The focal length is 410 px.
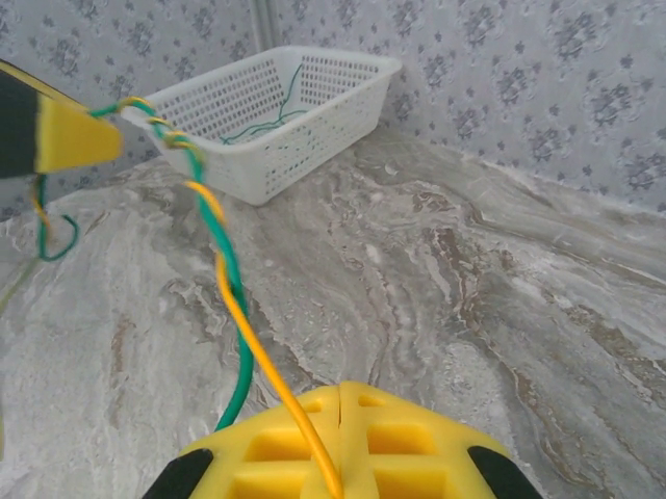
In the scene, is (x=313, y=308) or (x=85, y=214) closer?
(x=313, y=308)

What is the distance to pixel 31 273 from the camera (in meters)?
0.46

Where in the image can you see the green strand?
(245, 365)

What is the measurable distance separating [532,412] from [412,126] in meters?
0.49

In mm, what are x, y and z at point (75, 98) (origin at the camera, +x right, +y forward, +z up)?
(-393, 610, 230)

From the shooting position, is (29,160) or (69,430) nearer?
(29,160)

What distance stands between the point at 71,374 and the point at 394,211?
0.37 meters

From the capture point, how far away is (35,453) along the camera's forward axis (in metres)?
0.30

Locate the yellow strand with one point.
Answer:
(250, 333)

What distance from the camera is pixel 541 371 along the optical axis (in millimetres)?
319

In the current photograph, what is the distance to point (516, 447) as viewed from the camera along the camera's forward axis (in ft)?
0.91

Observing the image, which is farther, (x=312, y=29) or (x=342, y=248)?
(x=312, y=29)

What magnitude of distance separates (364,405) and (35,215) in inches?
25.23

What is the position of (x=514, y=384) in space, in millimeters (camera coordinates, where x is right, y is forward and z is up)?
(139, 312, -104)

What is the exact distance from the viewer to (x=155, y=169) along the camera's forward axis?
24.93 inches

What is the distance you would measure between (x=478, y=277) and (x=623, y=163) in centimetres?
24.7

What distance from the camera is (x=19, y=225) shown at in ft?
1.78

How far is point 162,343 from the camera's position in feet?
1.22

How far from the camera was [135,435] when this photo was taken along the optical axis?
1.001 feet
